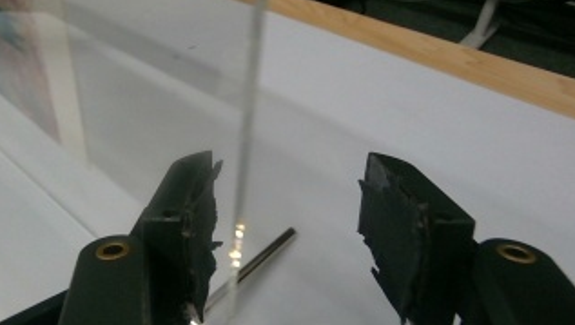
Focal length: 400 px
From where the picture was taken, the spot at (231, 298) is about 18.6 centimetres away.
The segment joining the spot at (300, 204) and the spot at (267, 48) has a length of 17.3 centimetres.
In camera coordinates, the spot at (497, 37) has a depth of 163.5 centimetres.
